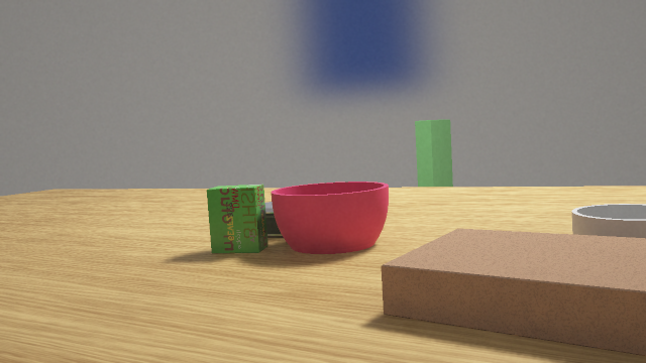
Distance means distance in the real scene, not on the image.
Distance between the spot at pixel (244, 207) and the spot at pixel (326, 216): 0.09m
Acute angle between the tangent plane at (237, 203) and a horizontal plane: 90°
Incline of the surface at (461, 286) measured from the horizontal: 90°
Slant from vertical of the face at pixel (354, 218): 10°
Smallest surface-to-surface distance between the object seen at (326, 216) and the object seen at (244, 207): 0.01m
